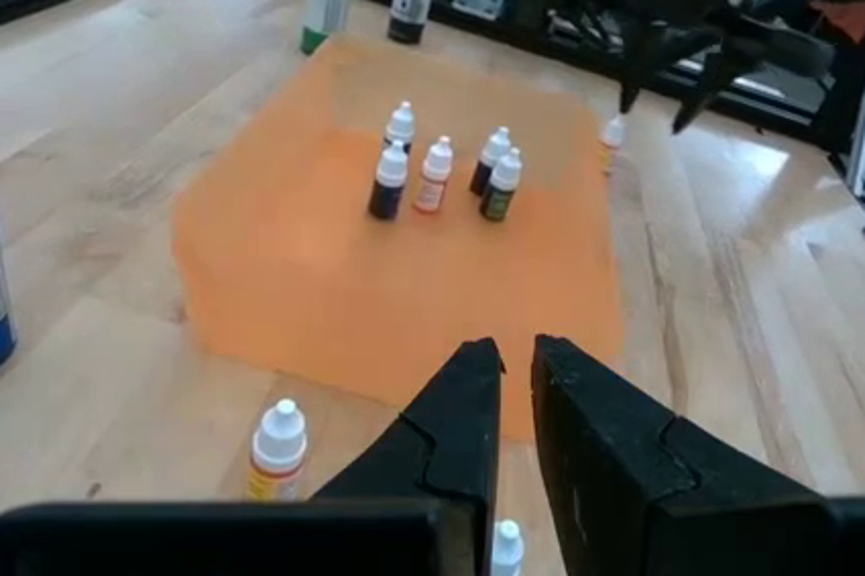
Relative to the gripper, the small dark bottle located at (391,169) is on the left.
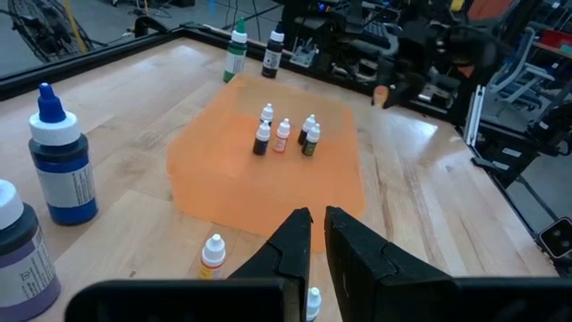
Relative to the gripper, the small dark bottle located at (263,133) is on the left.
